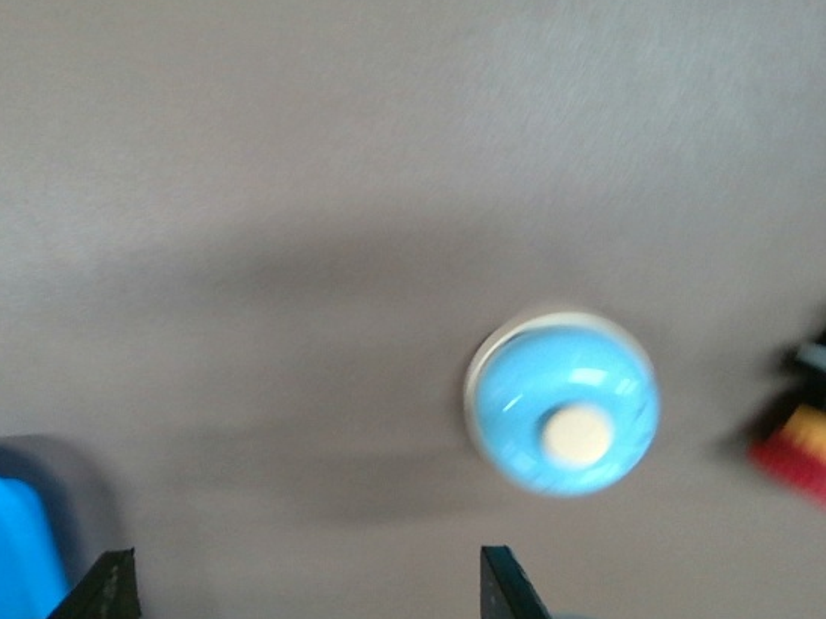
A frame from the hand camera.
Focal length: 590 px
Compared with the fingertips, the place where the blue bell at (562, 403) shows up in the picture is higher.
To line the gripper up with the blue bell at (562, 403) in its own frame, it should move 3.1 in right and 1.5 in up.
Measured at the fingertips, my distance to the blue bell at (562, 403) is 3.6 in.
